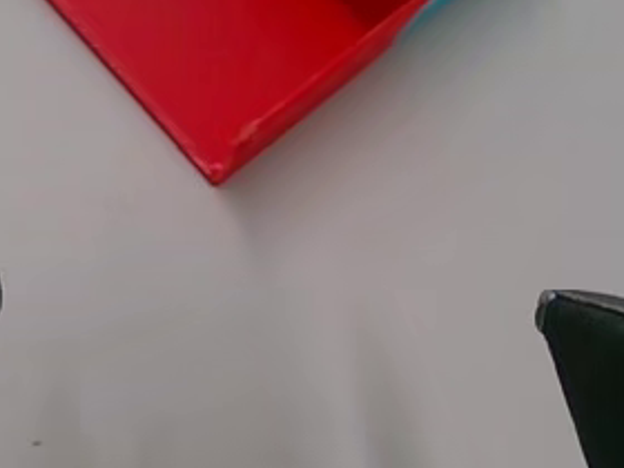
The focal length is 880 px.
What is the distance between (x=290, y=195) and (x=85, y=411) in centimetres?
8.2

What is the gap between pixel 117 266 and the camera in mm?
223

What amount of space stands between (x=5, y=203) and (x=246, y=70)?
0.079 m

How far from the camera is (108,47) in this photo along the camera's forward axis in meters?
0.241

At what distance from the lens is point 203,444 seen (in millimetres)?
216

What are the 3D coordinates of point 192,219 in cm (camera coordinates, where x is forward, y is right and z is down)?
(23.4, -3.2, -0.4)

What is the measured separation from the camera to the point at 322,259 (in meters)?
0.244

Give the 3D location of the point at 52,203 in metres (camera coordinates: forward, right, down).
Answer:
(0.221, -0.067, -0.008)

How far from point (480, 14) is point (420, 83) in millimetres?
36

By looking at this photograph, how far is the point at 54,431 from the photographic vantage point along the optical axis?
0.667ft

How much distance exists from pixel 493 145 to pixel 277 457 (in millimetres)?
117

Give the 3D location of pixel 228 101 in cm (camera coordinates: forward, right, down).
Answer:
(24.8, -2.4, -3.7)

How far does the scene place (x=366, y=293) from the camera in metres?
0.245

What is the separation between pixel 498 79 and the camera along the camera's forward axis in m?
0.284

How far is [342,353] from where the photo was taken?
0.777 feet

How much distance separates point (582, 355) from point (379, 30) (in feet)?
0.506

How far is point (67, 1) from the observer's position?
9.47 inches
